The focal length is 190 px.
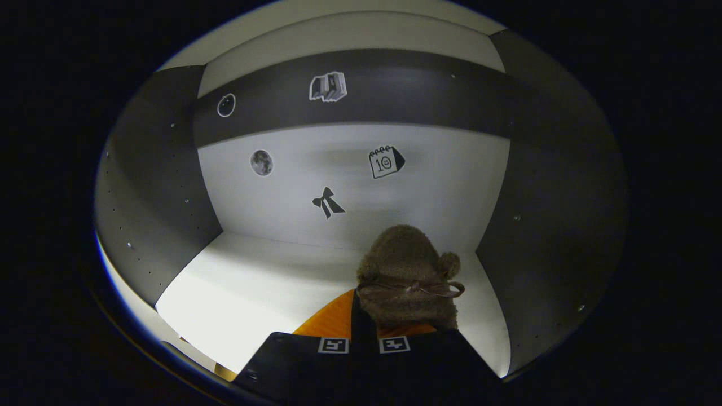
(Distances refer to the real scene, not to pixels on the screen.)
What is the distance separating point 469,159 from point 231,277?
381 mm

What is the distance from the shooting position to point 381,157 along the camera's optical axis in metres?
0.199

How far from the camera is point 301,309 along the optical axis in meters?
0.171

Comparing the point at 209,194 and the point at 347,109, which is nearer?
the point at 347,109

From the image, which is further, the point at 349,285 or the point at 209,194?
the point at 209,194

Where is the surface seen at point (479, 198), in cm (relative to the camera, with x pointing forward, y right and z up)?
(20.8, 16.0, 1.4)

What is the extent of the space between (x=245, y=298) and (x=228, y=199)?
0.192 metres

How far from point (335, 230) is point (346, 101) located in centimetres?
19.6

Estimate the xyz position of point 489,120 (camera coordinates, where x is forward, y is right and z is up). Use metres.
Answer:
(0.155, 0.156, 0.122)

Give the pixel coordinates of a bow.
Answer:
(413, 287)

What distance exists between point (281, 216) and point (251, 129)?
156 millimetres

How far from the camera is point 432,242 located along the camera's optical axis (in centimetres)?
25.3

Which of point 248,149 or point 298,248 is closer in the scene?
point 248,149

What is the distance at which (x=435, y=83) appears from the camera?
14.5cm

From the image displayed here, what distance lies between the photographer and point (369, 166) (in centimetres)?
20.6

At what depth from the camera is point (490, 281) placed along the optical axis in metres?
0.188

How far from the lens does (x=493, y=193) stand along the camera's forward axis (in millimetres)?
200

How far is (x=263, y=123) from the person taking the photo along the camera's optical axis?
18.6 centimetres
